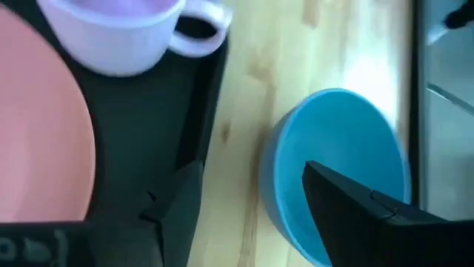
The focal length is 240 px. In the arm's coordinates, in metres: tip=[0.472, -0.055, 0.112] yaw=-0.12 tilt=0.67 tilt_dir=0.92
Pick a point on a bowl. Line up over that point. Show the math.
Bowl: pixel (344, 135)
Where the gripper would land: (199, 178)
Offset right in the picture ≈ 0.161 m
Offset up in the picture ≈ 0.049 m
Picture right, in the arm's axes = (cos(yaw), sin(yaw)) = (cos(-0.12), sin(-0.12)) = (0.993, -0.120)
Picture up, in the arm's axes = (-sin(yaw), cos(yaw)) = (0.120, 0.993)
Move = offset right · picture right + offset up · picture up = 0.161 · (0.993, -0.120) + 0.049 · (0.120, 0.993) = (0.166, 0.029) m
Target = tip + move = (0.472, -0.055) + (0.166, 0.029) = (0.638, -0.026) m
Length of the move = √(0.166² + 0.029²) = 0.169 m
Lined up before the move (within 0.02 m)? 0.169 ≥ 0.02, so no
